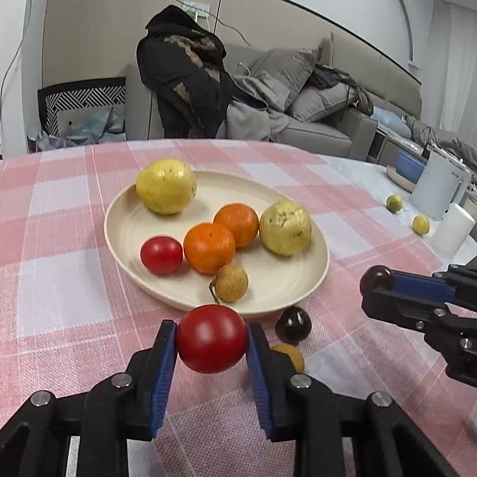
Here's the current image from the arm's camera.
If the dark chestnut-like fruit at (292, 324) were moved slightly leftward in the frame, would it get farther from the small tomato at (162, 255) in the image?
No.
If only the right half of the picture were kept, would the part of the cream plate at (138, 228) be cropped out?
Yes.
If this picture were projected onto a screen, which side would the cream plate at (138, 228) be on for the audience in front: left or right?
Left.
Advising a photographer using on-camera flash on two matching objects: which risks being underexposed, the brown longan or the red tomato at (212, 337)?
The brown longan.
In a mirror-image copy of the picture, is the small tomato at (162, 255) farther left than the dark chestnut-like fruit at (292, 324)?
No.
